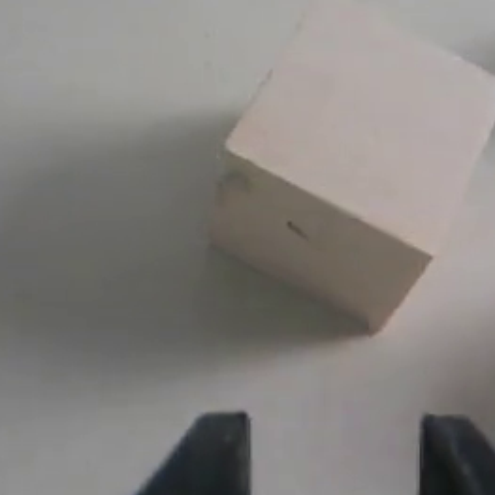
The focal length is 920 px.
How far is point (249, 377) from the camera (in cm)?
35.9
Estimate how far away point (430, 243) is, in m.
0.309
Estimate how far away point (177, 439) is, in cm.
34.4
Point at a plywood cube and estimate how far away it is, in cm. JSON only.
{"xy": [352, 151], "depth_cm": 31.7}
